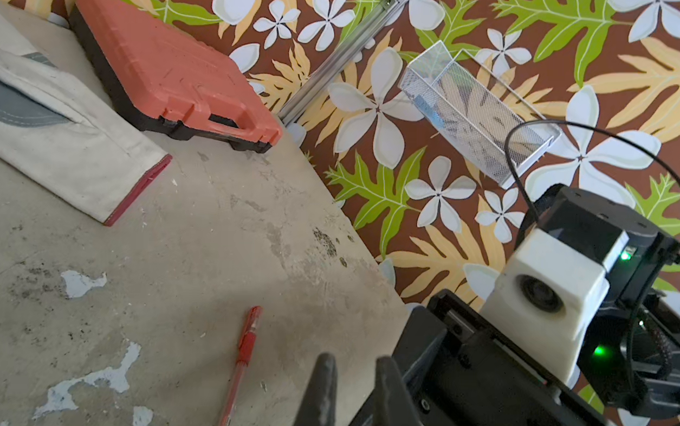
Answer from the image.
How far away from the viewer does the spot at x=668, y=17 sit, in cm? 58.1
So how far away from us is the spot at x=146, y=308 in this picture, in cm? 30.1
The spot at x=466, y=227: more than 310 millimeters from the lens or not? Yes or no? Yes.
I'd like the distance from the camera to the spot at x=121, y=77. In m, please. 0.398
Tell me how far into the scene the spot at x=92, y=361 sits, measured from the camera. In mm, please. 251
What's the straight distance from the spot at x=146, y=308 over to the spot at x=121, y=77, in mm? 248
